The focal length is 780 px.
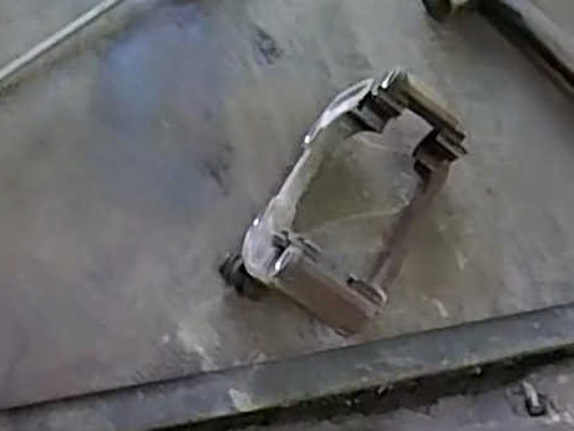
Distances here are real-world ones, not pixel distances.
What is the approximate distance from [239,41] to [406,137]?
0.164m

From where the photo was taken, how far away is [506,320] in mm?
589

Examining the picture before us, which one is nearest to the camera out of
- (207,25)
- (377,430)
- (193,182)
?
(377,430)

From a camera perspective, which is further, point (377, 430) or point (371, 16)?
point (371, 16)

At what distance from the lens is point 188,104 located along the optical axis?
63.4 centimetres

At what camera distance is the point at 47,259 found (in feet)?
1.877

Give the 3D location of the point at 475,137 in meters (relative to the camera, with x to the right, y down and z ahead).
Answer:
(0.153, -0.064, 0.647)

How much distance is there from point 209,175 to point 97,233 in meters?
0.097

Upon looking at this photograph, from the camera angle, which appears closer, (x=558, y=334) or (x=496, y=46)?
(x=558, y=334)

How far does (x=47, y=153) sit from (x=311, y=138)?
0.207m

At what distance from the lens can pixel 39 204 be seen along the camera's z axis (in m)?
0.589

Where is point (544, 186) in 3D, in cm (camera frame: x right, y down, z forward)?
(20.4, -2.3, 63.2)

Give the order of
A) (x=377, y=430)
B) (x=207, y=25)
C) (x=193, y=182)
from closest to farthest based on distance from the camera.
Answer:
(x=377, y=430) → (x=193, y=182) → (x=207, y=25)

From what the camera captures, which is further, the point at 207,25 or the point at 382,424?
the point at 207,25

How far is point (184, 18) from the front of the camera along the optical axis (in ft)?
2.208

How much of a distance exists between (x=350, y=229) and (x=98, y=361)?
0.693ft

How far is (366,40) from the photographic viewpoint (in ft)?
2.224

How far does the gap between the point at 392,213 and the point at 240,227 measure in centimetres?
11.8

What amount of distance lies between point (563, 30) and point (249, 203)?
0.306 meters

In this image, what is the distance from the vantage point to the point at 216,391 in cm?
55.0

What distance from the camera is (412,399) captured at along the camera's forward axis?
59.0 cm

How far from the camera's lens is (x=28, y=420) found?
0.529 metres

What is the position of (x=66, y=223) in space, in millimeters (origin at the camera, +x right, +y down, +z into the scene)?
(-166, 6, 584)
